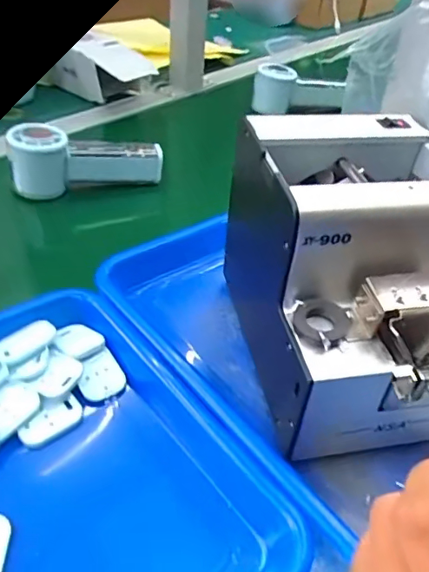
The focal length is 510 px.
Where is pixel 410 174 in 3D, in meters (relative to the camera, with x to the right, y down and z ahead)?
(0.134, -0.077, 0.348)

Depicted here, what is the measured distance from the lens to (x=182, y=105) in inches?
32.47

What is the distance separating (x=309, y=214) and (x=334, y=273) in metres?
0.04

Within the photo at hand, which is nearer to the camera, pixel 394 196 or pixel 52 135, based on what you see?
pixel 394 196

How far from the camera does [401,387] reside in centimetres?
26.6

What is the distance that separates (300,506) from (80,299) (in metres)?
0.20

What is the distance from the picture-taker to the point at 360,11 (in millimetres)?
1282

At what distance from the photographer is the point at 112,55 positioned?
76.1 cm

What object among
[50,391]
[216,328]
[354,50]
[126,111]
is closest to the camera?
[50,391]

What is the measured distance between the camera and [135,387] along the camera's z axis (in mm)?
337

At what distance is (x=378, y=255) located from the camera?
0.926 feet

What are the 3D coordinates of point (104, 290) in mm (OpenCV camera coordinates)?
(-82, 3, 378)

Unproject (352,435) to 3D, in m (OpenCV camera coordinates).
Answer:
(0.081, 0.087, 0.294)

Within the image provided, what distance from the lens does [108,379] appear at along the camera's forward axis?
33.6 centimetres

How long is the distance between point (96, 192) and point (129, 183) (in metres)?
0.04

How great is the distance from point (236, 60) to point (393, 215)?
760 millimetres

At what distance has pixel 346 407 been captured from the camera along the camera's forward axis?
0.27 m

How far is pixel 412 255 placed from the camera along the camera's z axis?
0.942 ft

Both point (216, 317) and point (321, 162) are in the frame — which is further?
point (216, 317)

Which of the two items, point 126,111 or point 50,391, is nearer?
point 50,391

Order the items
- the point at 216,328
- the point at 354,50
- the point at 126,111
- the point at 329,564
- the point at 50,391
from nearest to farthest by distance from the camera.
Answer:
1. the point at 329,564
2. the point at 50,391
3. the point at 216,328
4. the point at 354,50
5. the point at 126,111

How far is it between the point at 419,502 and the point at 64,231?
20.22 inches

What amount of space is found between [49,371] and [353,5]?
1.26 meters
